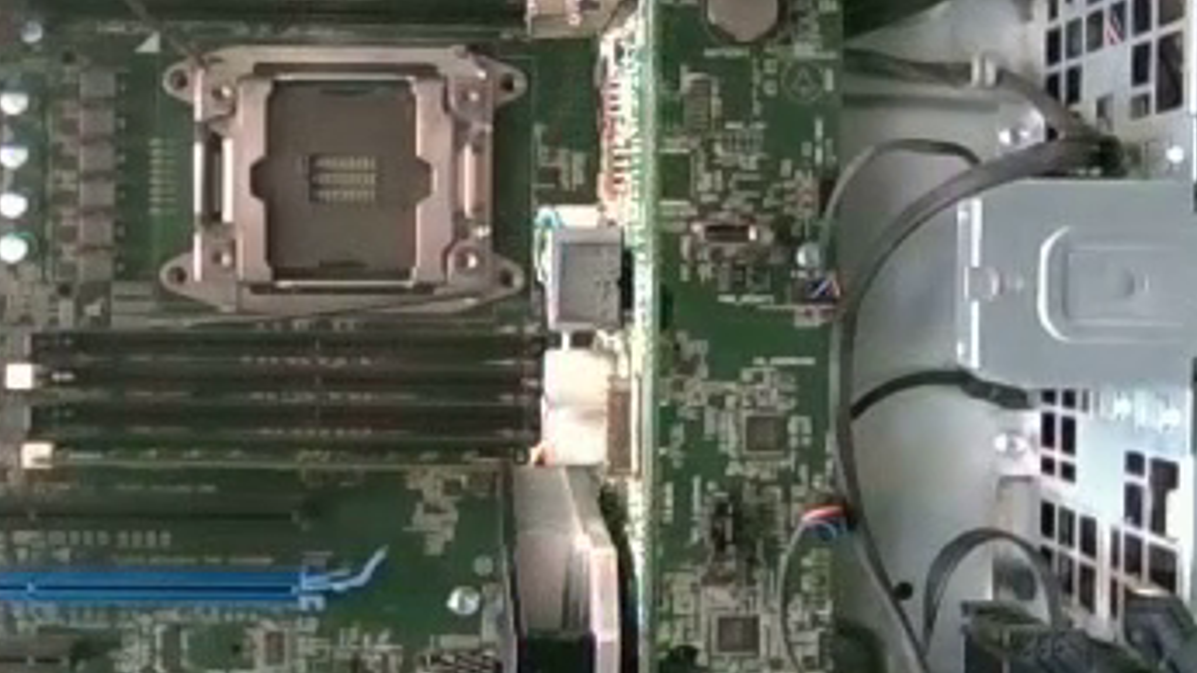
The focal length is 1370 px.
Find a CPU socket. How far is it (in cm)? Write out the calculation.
Pixel: (341, 154)
Edges: (196, 180), (490, 180)
Span in pixels = 490 - 196 = 294 px
True span ≈ 8.3 cm
Depth = focal length × true span / span in pixels = 1370 × 8.3 / 294 = 38.7 cm
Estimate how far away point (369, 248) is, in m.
0.39
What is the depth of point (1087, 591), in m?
0.37
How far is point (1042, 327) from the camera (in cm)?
31.7
